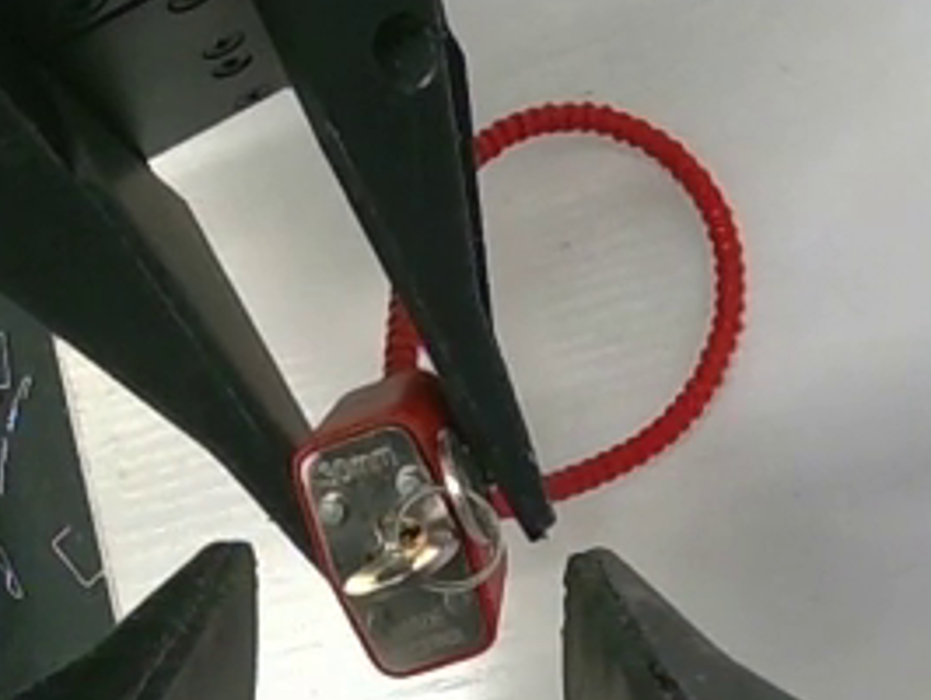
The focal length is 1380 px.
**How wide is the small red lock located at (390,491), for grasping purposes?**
0.021 m

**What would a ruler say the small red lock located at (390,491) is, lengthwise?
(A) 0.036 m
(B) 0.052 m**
A

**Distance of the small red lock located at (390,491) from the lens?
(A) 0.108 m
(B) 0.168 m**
B

